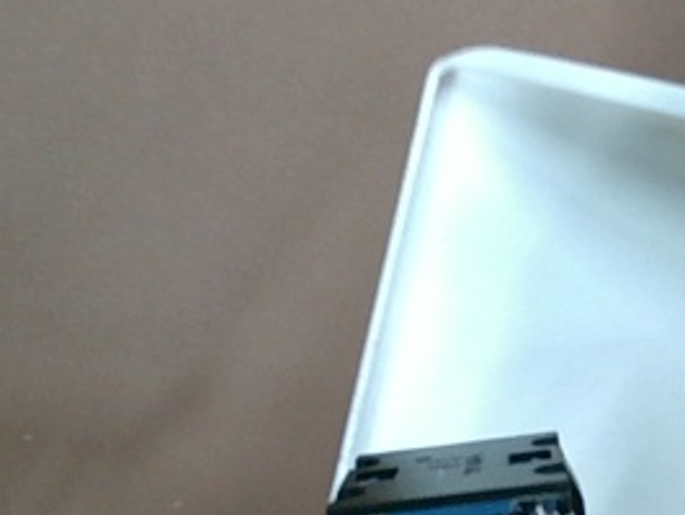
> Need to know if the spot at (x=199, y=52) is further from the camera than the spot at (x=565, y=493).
yep
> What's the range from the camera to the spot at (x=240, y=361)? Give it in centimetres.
Roughly 36.3 cm from the viewpoint.
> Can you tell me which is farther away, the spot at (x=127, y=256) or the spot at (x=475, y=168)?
The spot at (x=127, y=256), it's more distant.
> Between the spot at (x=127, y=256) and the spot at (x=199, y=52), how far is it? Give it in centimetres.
7.4 cm
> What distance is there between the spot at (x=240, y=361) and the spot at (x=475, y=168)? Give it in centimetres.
That's roughly 18.6 cm.
